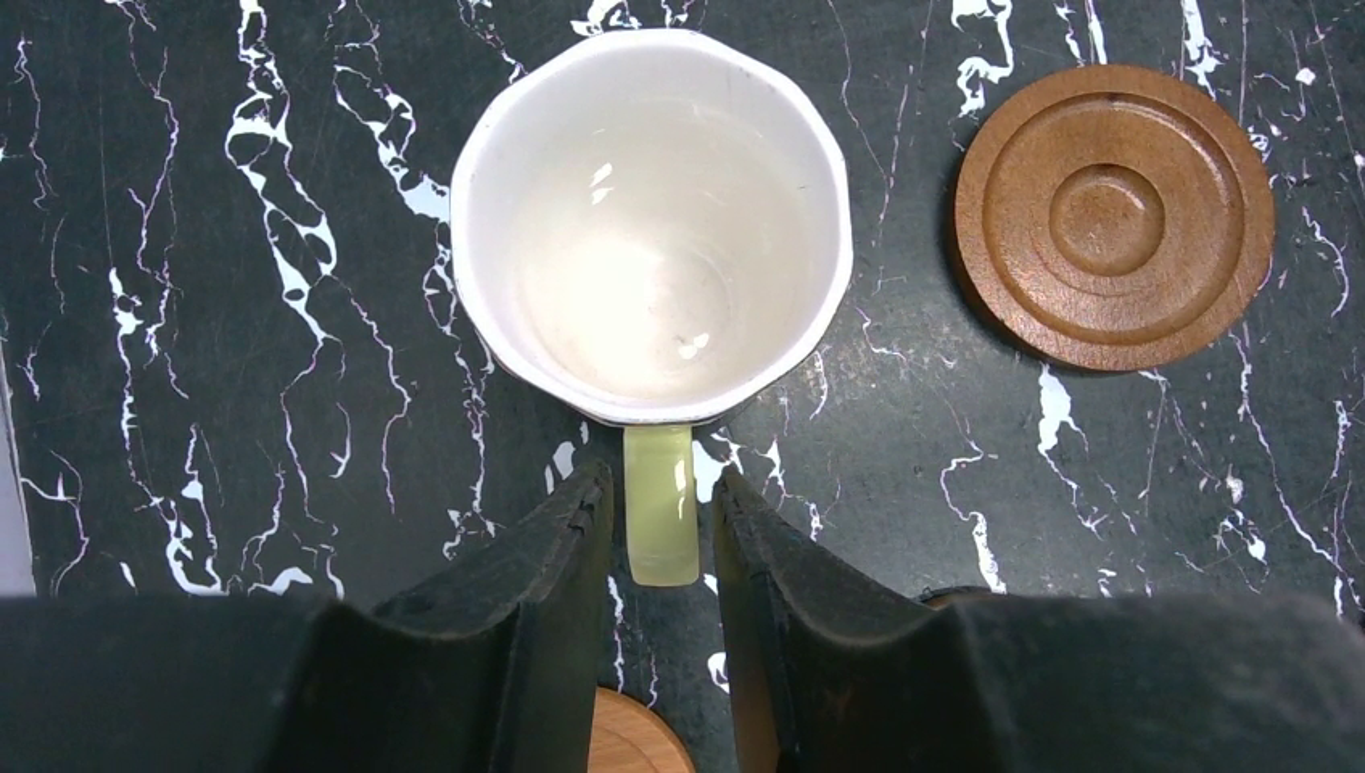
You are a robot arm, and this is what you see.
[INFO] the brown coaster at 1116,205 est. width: 10.9 centimetres.
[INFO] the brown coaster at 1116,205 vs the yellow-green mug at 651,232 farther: The brown coaster.
